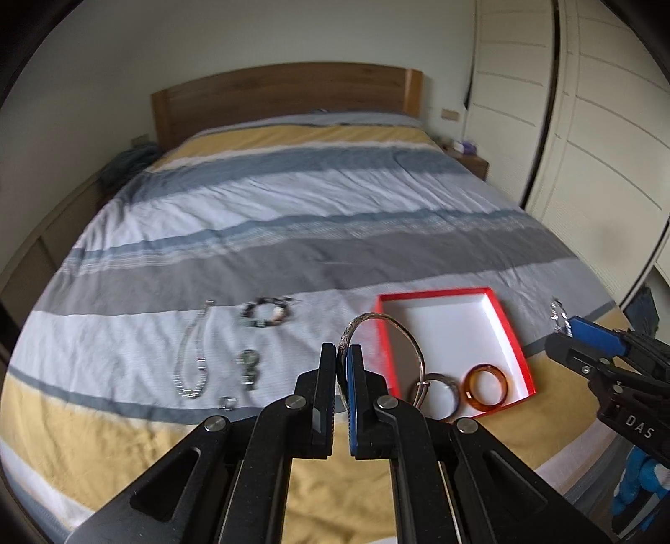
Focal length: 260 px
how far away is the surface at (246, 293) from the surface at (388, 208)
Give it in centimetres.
43.5 centimetres
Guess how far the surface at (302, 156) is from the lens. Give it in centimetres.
98.8 centimetres
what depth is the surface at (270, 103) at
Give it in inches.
52.3 inches
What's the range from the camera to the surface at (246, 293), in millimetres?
429 millimetres
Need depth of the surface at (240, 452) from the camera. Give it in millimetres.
63 millimetres
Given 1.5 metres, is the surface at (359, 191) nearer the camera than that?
Yep
